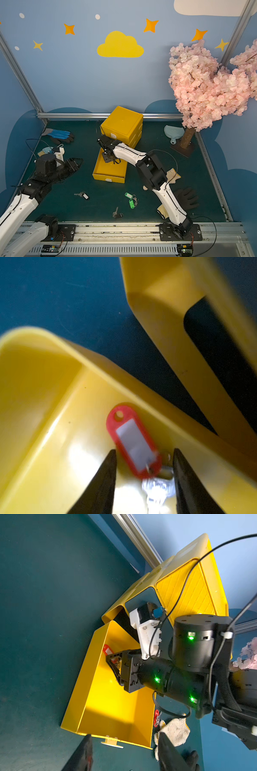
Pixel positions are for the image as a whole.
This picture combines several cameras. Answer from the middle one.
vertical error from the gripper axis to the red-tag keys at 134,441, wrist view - Up: 1.0 cm.
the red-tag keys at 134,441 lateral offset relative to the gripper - Left: 0.5 cm.
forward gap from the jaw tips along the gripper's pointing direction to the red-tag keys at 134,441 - 0.7 cm.
